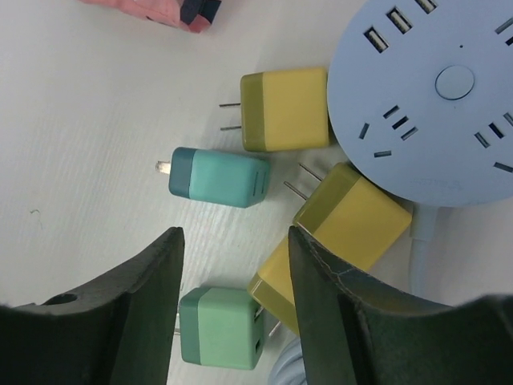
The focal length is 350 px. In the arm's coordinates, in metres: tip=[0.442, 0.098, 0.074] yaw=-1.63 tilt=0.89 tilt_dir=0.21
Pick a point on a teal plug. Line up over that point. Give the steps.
Teal plug: pixel (216, 176)
Spot straight below the gripper: (268, 217)
Gap right in the image ≈ -0.017 m
Gap up in the image ≈ 0.024 m
Image right, in the arm's axes = (cos(yaw), sin(yaw)) = (cos(-1.63), sin(-1.63)) = (-0.059, -0.998)
Image up, in the arm's axes = (-sin(yaw), cos(yaw)) = (0.998, -0.059)
Move = gap right × image right + gap up × image up = -0.017 × (-0.059, -0.998) + 0.024 × (0.998, -0.059) = (0.025, 0.016) m
New position = tip + move = (0.442, 0.098) + (0.025, 0.016) = (0.467, 0.114) m
Distance to move = √(0.025² + 0.016²) = 0.030 m
Lined up already (within 0.02 m)? 0.030 ≥ 0.02, so no
